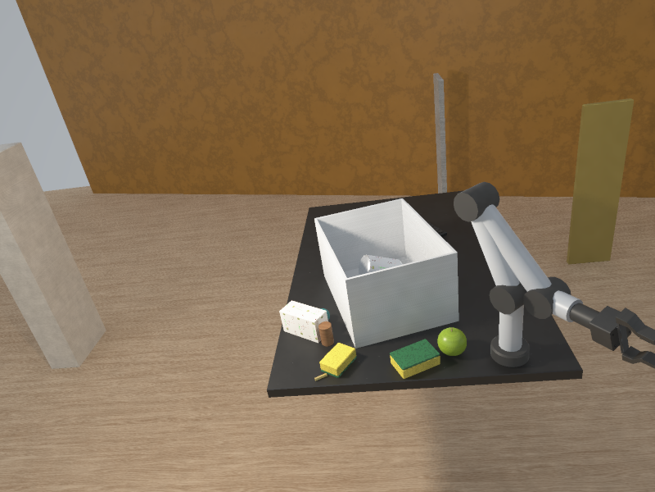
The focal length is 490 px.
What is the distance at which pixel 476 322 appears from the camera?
133.4 centimetres

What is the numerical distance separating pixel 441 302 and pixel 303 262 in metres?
0.611

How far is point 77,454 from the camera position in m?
2.324

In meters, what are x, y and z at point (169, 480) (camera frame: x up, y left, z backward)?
(-1.022, 0.693, -2.122)

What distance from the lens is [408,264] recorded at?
123.1 centimetres

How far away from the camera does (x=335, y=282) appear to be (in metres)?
1.413

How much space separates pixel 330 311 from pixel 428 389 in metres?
1.120

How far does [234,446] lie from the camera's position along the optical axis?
2.230 m

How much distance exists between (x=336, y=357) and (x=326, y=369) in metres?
0.040

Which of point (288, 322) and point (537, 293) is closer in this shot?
point (537, 293)

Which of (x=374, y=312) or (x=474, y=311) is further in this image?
(x=474, y=311)

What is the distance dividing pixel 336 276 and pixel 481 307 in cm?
42.5

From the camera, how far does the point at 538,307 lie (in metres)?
1.064

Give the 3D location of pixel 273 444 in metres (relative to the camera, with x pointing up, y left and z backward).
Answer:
(-0.902, 0.244, -2.206)

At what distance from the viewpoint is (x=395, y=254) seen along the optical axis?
1.679 metres

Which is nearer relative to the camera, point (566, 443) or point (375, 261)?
point (375, 261)

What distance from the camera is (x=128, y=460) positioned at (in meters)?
2.249

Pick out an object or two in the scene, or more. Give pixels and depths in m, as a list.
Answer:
- box [303,320]: 1.345 m
- sponge [414,358]: 1.196 m
- cylinder [326,334]: 1.317 m
